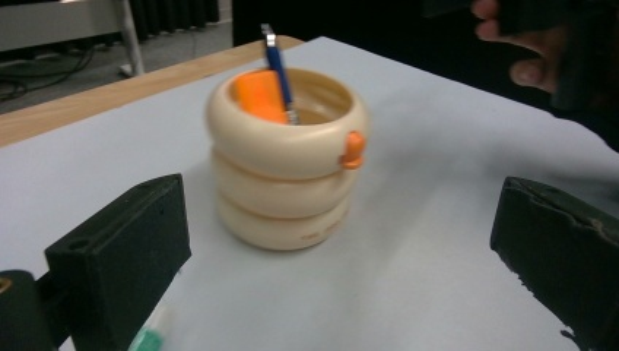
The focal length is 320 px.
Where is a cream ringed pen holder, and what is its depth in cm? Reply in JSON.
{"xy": [285, 165], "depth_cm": 17.2}
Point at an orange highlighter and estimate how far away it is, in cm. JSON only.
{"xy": [256, 84], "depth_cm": 20.7}
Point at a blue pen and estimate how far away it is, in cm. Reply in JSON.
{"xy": [273, 57], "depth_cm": 21.2}
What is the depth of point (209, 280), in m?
0.203
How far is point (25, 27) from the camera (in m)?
1.282
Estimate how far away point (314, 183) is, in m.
0.189
